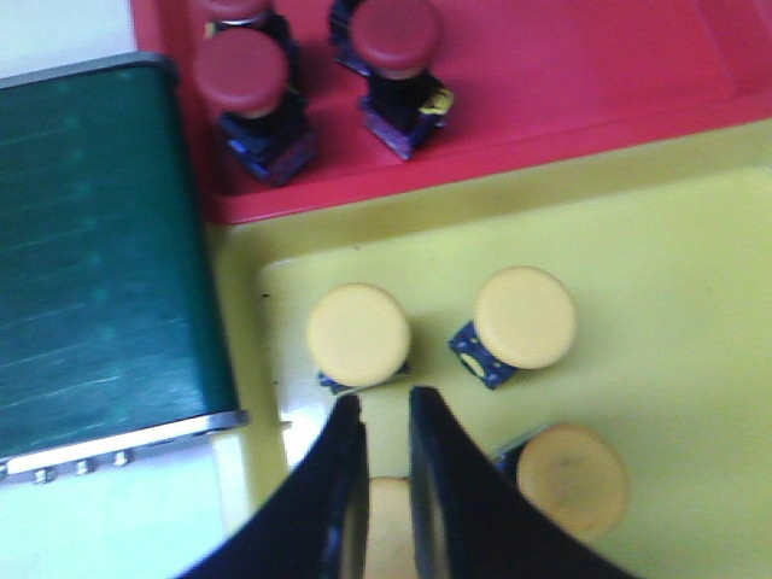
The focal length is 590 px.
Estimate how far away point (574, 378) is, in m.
0.287
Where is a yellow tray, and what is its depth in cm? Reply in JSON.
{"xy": [655, 232], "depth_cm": 30.8}
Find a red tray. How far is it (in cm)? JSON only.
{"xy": [553, 79], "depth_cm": 33.1}
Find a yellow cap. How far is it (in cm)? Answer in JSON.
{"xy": [524, 310], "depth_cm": 21.8}
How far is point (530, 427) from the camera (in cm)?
28.1
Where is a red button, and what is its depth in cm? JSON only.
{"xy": [239, 66], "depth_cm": 24.2}
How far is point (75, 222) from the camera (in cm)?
23.2
